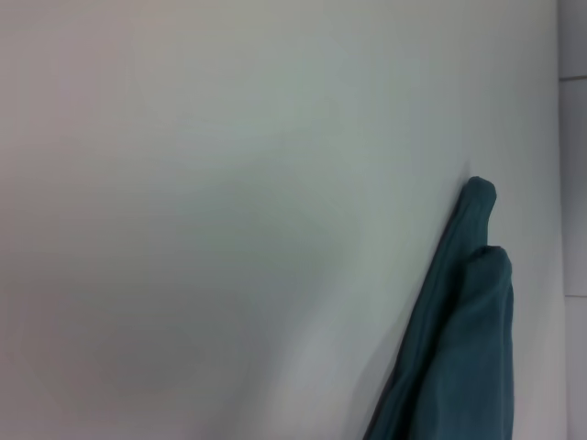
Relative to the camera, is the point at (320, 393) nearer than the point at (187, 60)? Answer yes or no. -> No.
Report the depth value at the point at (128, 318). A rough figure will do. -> ~107 millimeters.
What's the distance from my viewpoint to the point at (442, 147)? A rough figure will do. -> ~309 millimeters.
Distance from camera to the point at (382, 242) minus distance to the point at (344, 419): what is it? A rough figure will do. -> ~32 millimeters.
